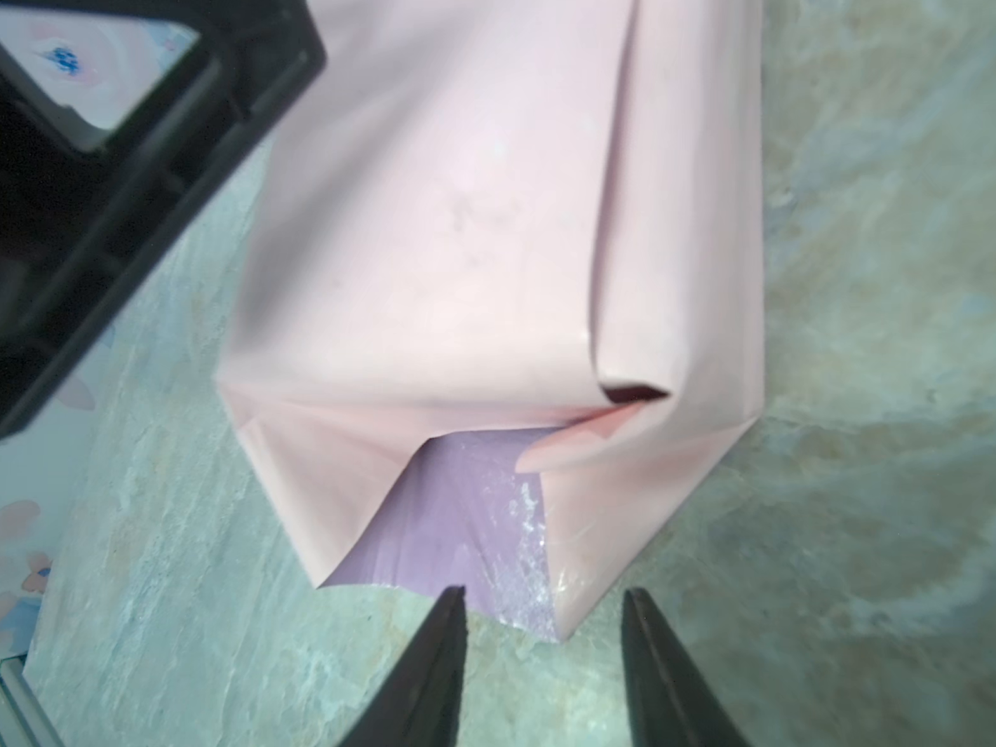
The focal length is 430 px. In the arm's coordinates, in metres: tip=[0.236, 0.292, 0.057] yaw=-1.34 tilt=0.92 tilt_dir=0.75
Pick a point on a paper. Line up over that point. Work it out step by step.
Paper: pixel (506, 258)
Spot straight below the gripper: (607, 586)
Offset right in the image ≈ 0.017 m, ignoring height (the point only appears left of the landing spot because of the viewpoint)
Offset up in the image ≈ 0.059 m
Image right, in the arm's axes = (cos(yaw), sin(yaw)) = (cos(-1.34), sin(-1.34)) = (0.229, -0.973)
Image up, in the arm's axes = (-sin(yaw), cos(yaw)) = (0.973, 0.229)
Move = offset right × image right + offset up × image up = 0.017 × (0.229, -0.973) + 0.059 × (0.973, 0.229) = (0.061, -0.003) m
Target = tip + move = (0.236, 0.292) + (0.061, -0.003) = (0.297, 0.289) m
Length of the move = √(0.061² + (-0.003)²) = 0.061 m
Lined up to begin with (within 0.02 m)? 0.061 ≥ 0.02, so no
